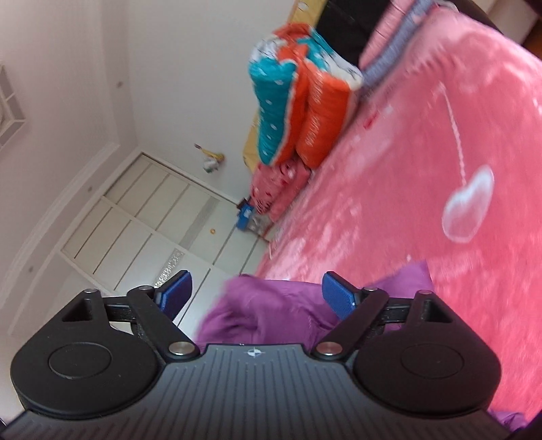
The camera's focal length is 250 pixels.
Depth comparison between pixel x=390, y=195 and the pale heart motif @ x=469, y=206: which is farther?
pixel x=390, y=195
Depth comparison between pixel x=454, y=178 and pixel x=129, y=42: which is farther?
pixel x=129, y=42
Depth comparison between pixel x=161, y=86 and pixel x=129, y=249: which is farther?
pixel x=129, y=249
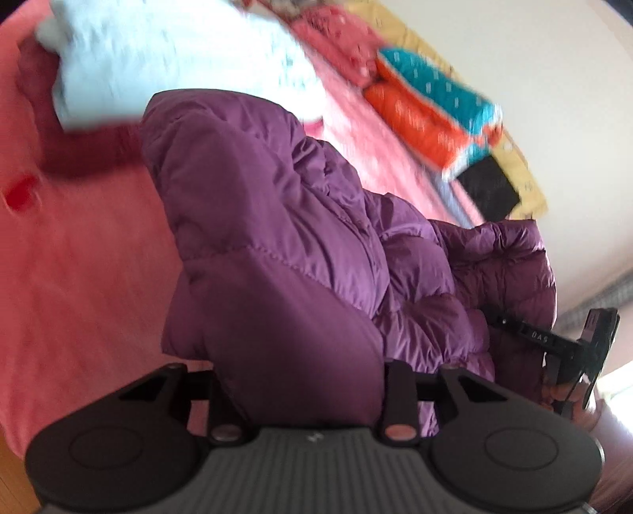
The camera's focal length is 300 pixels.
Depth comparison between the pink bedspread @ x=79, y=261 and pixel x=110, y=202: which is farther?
pixel x=110, y=202
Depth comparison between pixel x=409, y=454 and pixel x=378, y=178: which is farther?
pixel x=378, y=178
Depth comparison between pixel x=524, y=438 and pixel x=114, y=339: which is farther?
pixel x=114, y=339
